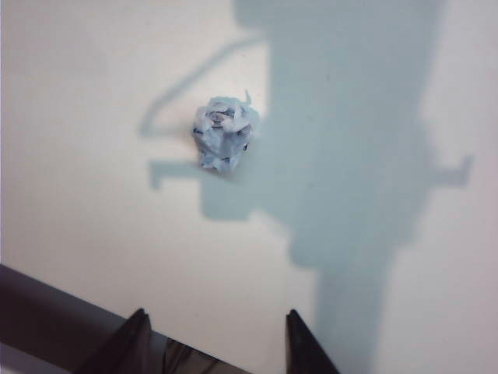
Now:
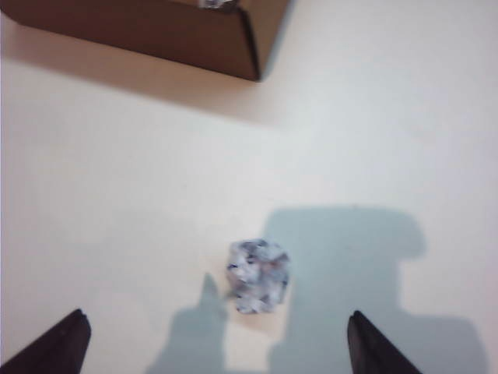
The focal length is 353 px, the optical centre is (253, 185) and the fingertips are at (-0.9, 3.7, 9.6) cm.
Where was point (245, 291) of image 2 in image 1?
[209, 151]
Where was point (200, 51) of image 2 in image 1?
out of view
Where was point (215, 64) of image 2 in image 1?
out of view
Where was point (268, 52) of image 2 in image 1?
out of view
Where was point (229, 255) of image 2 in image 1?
[196, 119]
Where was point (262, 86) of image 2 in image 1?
out of view
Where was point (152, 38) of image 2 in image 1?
out of view
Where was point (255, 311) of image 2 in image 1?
[216, 168]
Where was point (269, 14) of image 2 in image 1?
out of view
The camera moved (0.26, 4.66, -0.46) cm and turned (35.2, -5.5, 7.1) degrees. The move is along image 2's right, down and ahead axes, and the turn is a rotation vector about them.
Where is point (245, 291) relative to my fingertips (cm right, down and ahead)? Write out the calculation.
Match in image 1: (209, 151)
Lens distortion: small
With the camera's turn undone = (209, 151) rotated by (-35.2, 5.5, -7.1) degrees = (251, 390)
Shift in y = 390 - 291 = 99 px
Pixels from centre = 390 - 185 = 205 px
Depth = (focal length * move down - pixels from centre * move ahead) / shift = (353 * 4.66 - 205 * (-0.46)) / 99 = (1644.98 - (-94.3)) / 99 = 1739.28 / 99 = 17.6 cm
Right of the camera = (x - centre x) * depth / focal length = (245 - 253) * 17.6 / 353 = -0.4 cm
Down from the camera = (y - centre y) * depth / focal length = (291 - 185) * 17.6 / 353 = 5.3 cm
From the fingertips = (right, down, depth) - fingertips = (-0.4, 5.3, 17.6) - (-0.9, 3.7, 9.6) = (0.5, 1.6, 8.0) cm
Would the fingertips close on that exact spot? no
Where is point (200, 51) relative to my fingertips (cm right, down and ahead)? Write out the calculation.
Match in image 1: out of view, so can't triangulate
Depth by eye ~ 21.8 cm
Right of the camera = (x - centre x) * depth / focal length = (200 - 253) * 21.8 / 353 = -3.3 cm
Down from the camera = (y - centre y) * depth / focal length = (51 - 185) * 21.8 / 353 = -8.3 cm
From the fingertips = (right, down, depth) - fingertips = (-3.3, -8.3, 21.8) - (-0.9, 3.7, 9.6) = (-2.4, -12.0, 12.2) cm
Would the fingertips close on that exact spot? no
